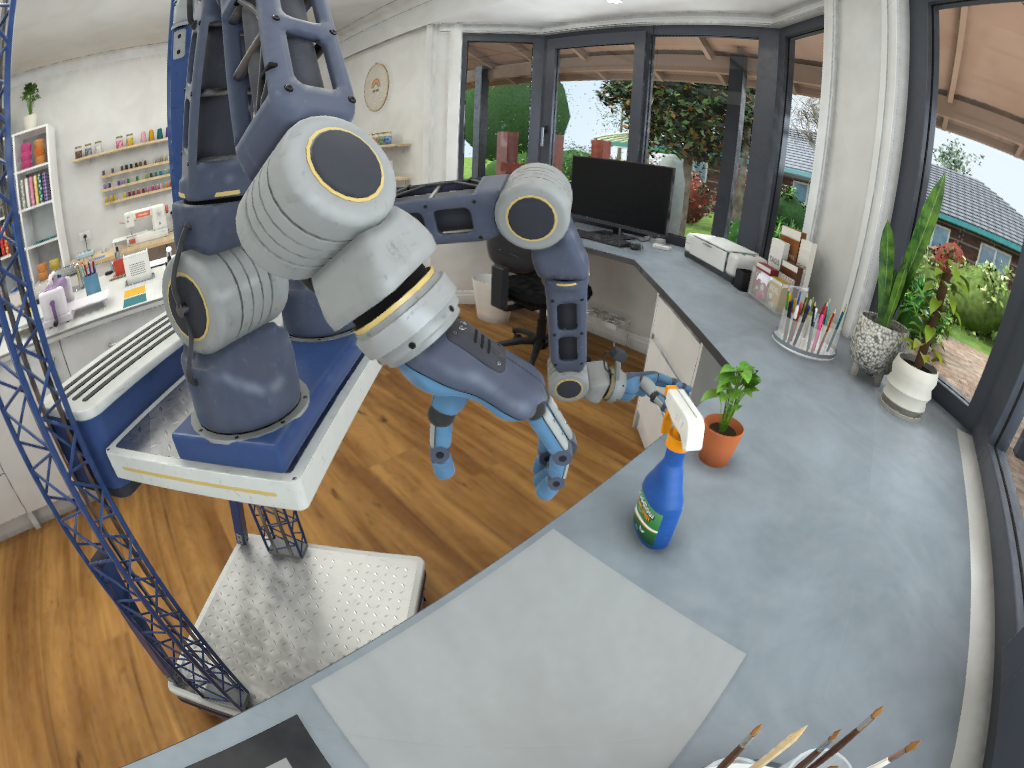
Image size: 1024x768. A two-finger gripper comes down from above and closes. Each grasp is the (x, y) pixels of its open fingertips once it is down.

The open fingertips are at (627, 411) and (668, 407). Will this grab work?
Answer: No

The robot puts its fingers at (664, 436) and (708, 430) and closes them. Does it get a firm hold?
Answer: Yes

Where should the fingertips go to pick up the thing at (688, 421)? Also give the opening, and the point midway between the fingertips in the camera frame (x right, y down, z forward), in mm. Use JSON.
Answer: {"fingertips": [[662, 436], [707, 427]], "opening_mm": 72, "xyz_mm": [217, 60, 548]}

